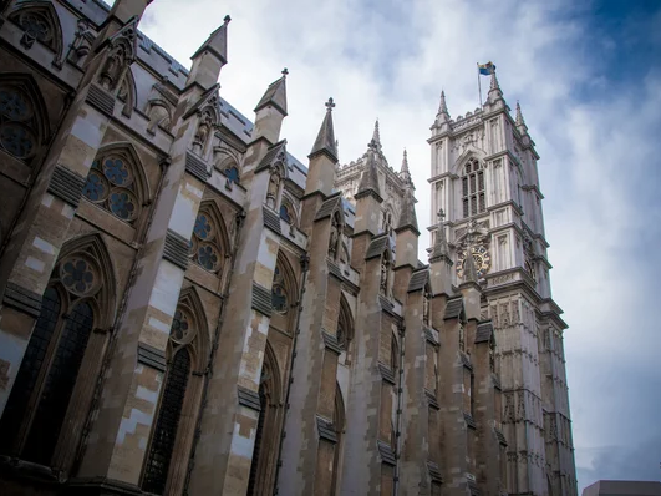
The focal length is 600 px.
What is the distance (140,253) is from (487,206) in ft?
89.2

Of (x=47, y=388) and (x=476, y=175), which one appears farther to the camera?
(x=476, y=175)

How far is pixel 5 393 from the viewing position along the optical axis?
35.1 ft

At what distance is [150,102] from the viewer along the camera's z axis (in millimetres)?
22372

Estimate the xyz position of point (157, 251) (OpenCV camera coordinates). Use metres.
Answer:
(-4.32, 0.08, 14.74)

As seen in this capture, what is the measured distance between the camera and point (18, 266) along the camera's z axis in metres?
11.6

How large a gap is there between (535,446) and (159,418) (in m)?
21.2

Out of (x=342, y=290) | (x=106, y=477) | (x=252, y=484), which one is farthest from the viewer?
(x=342, y=290)

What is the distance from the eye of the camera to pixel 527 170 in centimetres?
4219

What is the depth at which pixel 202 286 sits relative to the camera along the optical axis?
1699 cm

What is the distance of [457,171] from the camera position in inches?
1630

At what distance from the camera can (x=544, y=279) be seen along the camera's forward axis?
123ft

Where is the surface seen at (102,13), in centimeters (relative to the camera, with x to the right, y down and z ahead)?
(-893, -920, 2313)

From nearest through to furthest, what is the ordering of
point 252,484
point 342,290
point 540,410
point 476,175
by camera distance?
point 252,484
point 342,290
point 540,410
point 476,175

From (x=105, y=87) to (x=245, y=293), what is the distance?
652 cm

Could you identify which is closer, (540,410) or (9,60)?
(9,60)

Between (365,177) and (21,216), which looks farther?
(365,177)

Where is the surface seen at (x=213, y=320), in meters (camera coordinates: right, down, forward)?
(-3.34, 2.08, 16.89)

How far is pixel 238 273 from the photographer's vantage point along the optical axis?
57.3 feet

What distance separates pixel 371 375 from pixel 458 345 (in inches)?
268

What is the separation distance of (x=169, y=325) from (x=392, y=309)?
11575mm

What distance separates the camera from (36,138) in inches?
570

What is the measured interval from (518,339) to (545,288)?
6.57 meters
